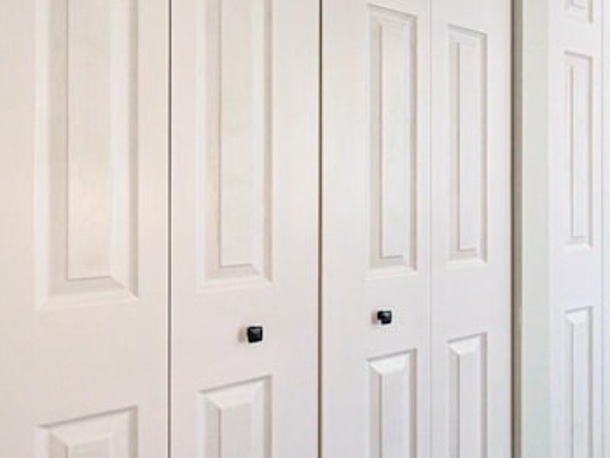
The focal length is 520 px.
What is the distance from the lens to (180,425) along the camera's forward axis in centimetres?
101

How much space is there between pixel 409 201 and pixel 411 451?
24.3 inches

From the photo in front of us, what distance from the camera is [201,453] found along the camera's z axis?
105 cm

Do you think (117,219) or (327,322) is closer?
(117,219)

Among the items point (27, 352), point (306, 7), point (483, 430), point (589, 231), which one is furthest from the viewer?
point (589, 231)

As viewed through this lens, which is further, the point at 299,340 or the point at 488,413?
the point at 488,413

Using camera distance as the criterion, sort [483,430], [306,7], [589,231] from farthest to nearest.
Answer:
[589,231] → [483,430] → [306,7]

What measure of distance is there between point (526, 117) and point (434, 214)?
1.42ft

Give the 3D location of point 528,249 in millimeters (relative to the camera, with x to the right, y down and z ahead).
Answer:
(635, 53, 1515)

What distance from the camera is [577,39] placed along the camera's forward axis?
1.68 m

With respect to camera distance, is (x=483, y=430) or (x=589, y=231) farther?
(x=589, y=231)

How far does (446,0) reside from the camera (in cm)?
133

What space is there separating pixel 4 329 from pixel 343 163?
2.40 feet

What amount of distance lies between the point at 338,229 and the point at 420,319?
0.35 meters

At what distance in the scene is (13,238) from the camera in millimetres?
833

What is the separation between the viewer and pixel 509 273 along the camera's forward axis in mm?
1514

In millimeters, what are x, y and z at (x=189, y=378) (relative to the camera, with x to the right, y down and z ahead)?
(-222, 283, 1015)

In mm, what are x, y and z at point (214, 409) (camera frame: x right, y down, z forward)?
(-181, 354, 1054)

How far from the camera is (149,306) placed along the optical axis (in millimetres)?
962

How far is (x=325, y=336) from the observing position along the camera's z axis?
118 cm

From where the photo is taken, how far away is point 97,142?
2.94 ft

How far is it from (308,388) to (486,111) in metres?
0.87

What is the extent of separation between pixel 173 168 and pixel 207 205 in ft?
0.33
